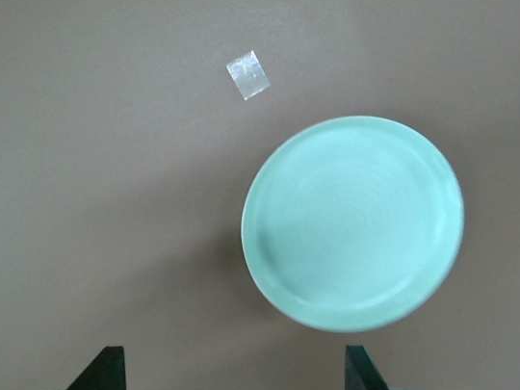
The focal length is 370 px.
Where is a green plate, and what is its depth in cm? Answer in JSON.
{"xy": [353, 219], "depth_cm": 31.6}
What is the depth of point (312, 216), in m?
0.313
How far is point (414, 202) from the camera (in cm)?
31.2
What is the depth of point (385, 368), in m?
0.355
